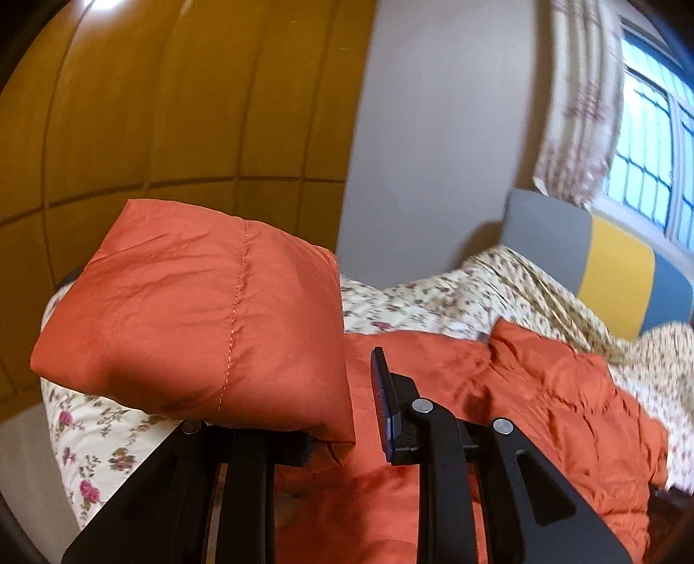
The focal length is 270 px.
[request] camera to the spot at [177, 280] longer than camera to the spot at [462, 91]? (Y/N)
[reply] N
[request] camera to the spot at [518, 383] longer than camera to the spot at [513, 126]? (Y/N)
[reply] N
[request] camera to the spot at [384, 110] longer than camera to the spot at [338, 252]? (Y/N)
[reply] N
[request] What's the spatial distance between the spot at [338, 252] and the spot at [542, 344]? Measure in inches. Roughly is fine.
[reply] Estimated: 62 in.
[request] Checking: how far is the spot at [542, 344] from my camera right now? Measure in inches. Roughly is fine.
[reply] 13 in or so.
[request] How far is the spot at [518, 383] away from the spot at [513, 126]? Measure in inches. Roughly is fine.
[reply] Around 49 in.
